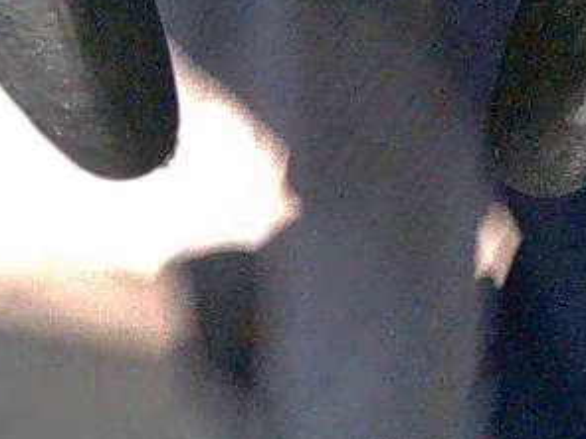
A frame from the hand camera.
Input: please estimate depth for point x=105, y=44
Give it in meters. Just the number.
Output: 0.070
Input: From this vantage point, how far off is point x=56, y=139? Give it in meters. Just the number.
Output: 0.082
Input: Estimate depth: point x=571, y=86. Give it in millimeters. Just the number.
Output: 74
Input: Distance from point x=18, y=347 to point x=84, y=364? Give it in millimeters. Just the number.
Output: 80
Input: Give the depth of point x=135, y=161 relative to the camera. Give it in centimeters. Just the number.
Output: 9.2
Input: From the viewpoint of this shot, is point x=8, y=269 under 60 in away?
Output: yes
